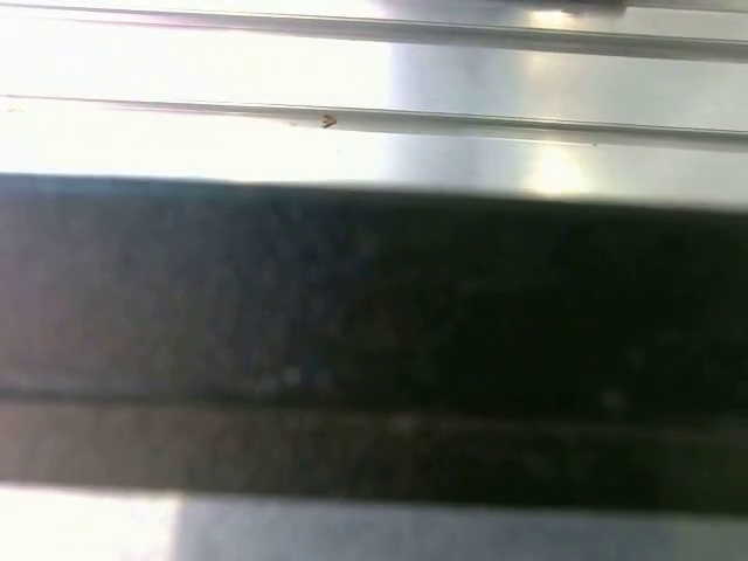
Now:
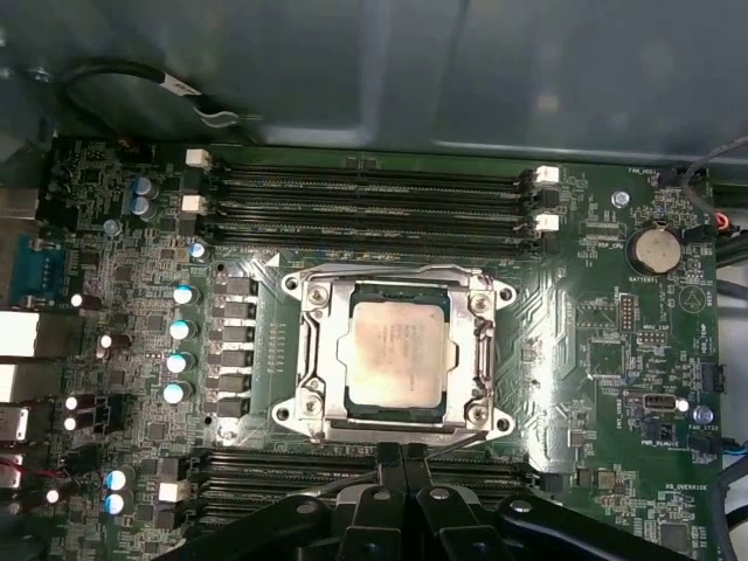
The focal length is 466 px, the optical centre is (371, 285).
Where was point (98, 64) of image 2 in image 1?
out of view
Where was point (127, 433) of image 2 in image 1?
out of view
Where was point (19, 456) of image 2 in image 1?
out of view
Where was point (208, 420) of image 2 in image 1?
out of view
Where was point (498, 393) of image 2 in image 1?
out of view
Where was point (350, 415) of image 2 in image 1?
out of view
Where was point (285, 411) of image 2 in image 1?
out of view
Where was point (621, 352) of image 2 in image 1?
out of view
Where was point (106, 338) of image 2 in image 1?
out of view
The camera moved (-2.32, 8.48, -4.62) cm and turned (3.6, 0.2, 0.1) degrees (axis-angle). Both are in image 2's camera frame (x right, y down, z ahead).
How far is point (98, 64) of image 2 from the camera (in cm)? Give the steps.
In image 1: out of view, so can't triangulate
Depth: about 15.2 cm
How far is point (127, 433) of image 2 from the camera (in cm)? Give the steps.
In image 1: out of view, so can't triangulate
Depth: about 19.6 cm
